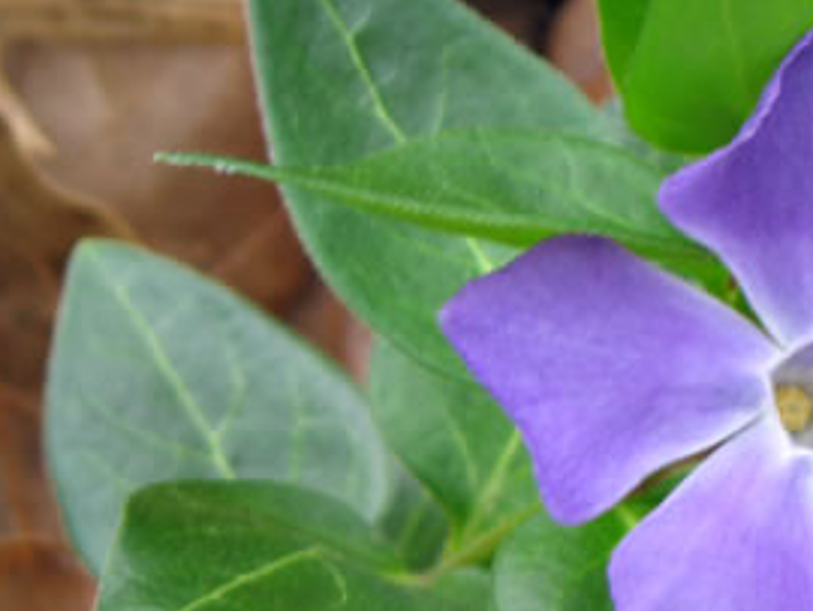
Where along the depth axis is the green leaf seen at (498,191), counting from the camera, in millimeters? 131 mm
